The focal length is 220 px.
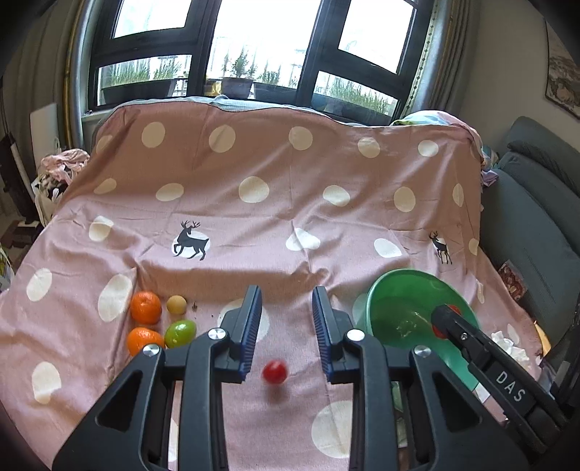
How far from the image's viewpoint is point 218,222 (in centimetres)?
40.9

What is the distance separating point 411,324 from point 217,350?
0.332 metres

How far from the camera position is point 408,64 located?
2.978 feet

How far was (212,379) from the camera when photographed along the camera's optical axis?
54 millimetres

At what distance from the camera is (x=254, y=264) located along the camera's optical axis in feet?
1.030

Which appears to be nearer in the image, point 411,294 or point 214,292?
point 214,292

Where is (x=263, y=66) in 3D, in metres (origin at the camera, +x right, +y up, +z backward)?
(-0.149, 0.933, -0.944)

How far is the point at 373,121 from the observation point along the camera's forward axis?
4.093 feet

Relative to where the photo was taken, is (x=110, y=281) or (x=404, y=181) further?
(x=404, y=181)

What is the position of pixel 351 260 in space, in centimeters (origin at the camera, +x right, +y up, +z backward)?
(11.1, -4.3, -39.9)

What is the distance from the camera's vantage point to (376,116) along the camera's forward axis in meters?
1.234

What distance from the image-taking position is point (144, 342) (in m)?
0.178

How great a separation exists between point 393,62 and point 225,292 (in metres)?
1.523

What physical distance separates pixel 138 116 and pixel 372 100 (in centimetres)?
131.9

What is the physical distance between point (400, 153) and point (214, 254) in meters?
0.569

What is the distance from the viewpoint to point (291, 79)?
39.61 inches

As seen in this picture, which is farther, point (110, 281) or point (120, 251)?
point (120, 251)

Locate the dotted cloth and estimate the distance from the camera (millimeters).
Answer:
(254, 163), 503 millimeters
